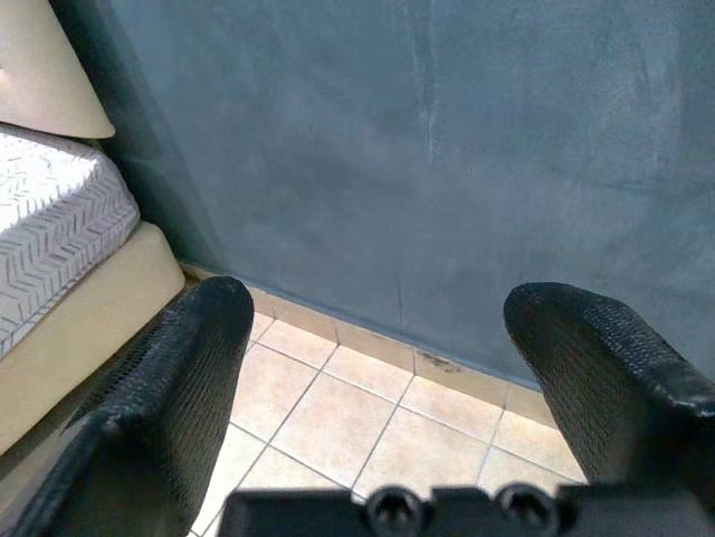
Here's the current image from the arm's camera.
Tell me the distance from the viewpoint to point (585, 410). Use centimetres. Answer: 7.4 centimetres.
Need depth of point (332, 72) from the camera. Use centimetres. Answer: 55.9 centimetres.
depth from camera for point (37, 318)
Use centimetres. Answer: 78.4 centimetres.
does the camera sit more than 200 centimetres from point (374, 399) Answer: No.
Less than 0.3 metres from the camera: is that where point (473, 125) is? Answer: No.
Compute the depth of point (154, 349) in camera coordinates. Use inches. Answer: 2.6 inches.
